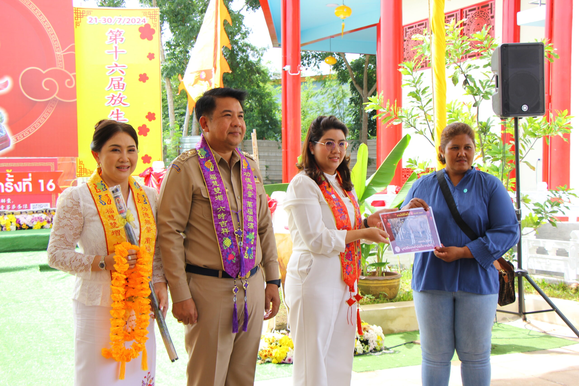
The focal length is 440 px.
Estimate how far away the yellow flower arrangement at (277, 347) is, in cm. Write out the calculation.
Endpoints: (259, 347), (293, 347)
Physical span ~ 27.8 cm
Span in the image = 293 - 259 = 34 px
Distance = focal length * physical span / span in the image = 440 * 27.8 / 34 = 359.8 cm
